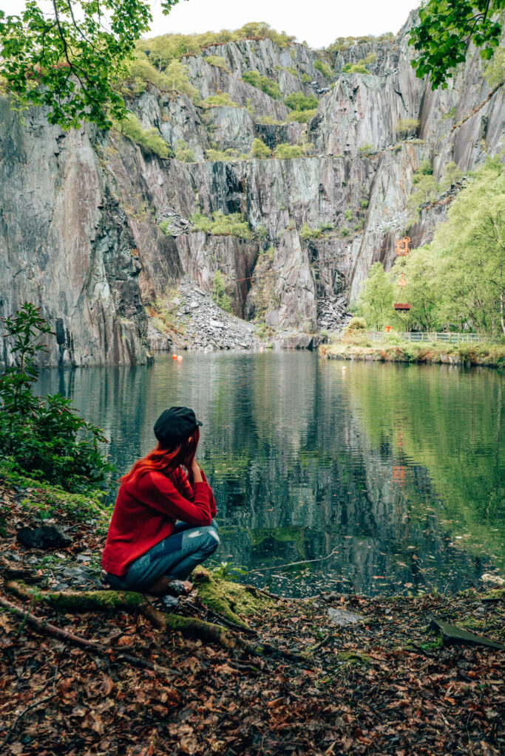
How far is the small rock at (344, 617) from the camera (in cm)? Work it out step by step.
Edges: (327, 612), (362, 619)
True size ≈ 37.3 cm
Size in pixels = sqrt((362 - 327)^2 + (619 - 612)^2) = 36 px
Focal length ≈ 490 px
Distance from the camera = focal length * true size / size in pixels = 490 * 37.3 / 36 = 507.7 cm
